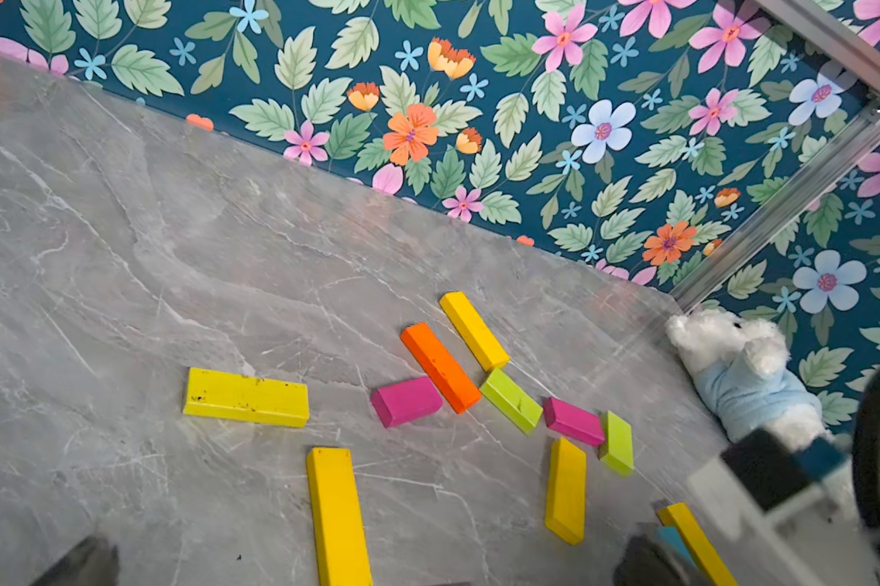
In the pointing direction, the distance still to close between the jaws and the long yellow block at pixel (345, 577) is 14.1 cm.
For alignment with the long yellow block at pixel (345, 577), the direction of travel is left.
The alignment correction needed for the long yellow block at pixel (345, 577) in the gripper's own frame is 2.2 cm left and 21.5 cm down.
